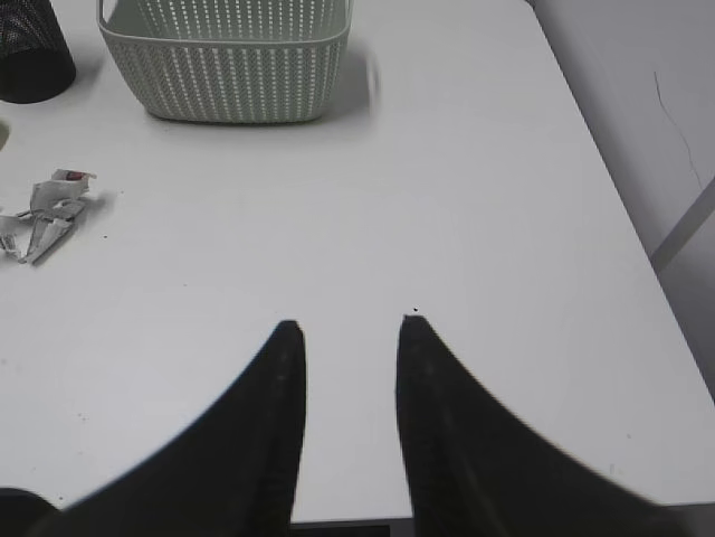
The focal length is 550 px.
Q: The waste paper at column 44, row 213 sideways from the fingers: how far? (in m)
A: Left by 0.223 meters.
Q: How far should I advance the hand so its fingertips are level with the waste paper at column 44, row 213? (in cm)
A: 28.7 centimeters.
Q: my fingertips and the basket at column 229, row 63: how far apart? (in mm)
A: 375 millimeters.
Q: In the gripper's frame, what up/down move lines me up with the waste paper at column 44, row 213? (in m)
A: Down by 0.072 meters.
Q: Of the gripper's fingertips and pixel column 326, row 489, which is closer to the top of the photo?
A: The gripper's fingertips.
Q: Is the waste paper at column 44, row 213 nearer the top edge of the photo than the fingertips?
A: Yes.
